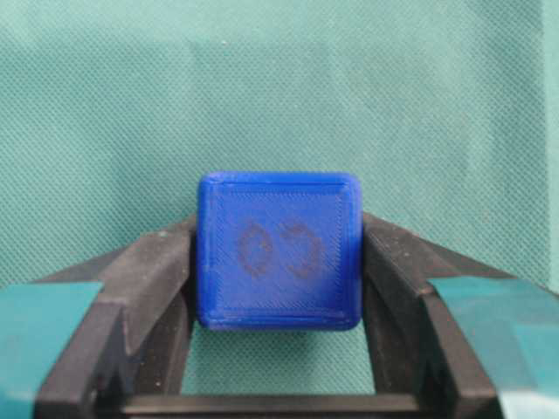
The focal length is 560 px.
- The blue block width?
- 39 millimeters
